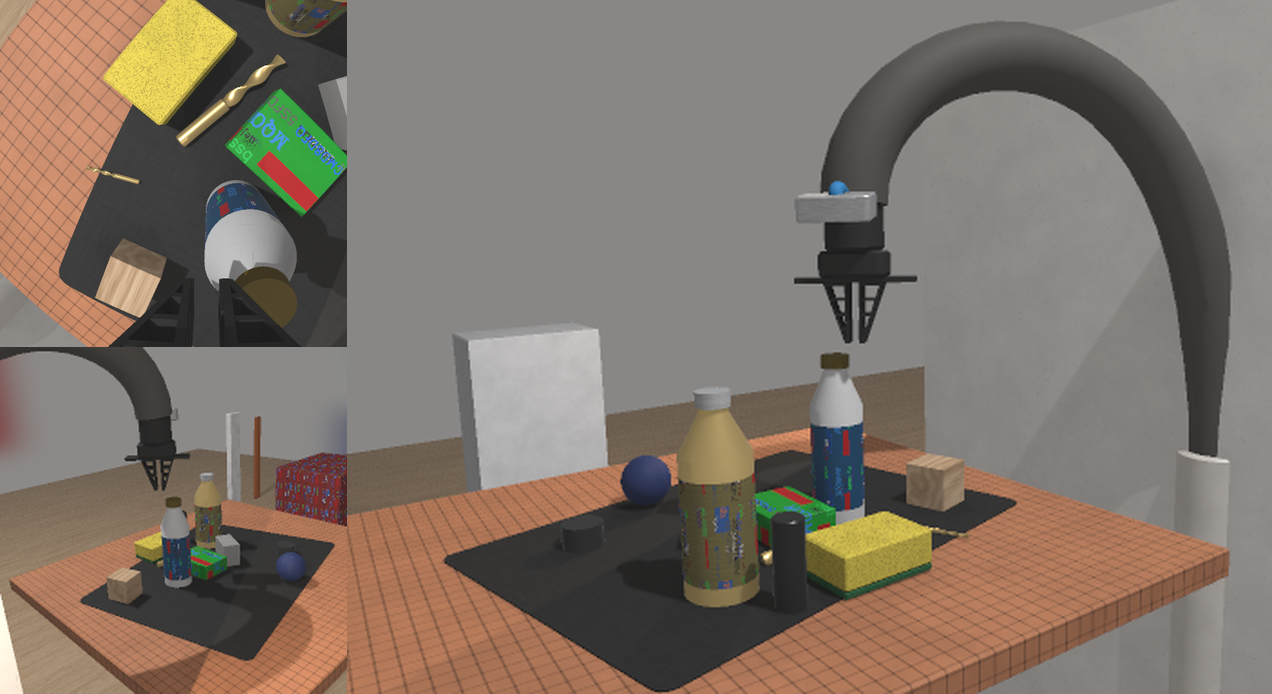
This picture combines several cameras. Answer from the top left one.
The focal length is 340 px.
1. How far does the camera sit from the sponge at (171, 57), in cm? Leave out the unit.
26.2
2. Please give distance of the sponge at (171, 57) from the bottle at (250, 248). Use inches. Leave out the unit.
6.5
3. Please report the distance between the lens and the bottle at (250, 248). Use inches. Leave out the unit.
6.7
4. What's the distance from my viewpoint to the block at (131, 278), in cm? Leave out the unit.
28.5
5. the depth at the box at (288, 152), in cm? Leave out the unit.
27.2
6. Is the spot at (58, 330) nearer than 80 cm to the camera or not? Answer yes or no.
yes
